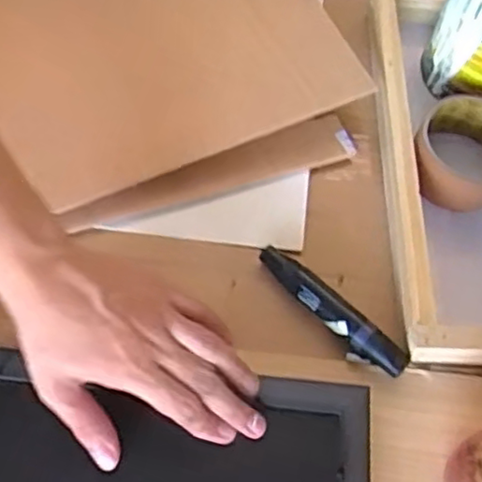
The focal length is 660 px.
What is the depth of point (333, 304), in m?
0.473
